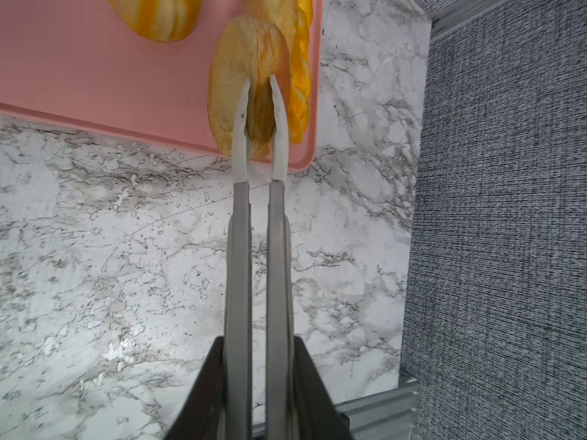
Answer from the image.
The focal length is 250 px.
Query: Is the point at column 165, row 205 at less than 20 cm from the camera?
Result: no
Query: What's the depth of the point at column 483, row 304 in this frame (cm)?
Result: roughly 48.6 cm
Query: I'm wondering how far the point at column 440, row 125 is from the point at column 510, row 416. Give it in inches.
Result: roughly 19.6 in
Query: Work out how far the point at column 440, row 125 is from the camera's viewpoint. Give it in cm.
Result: roughly 57.7 cm
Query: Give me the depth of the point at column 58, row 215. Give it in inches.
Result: roughly 7.6 in
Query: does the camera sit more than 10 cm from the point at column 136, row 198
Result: yes
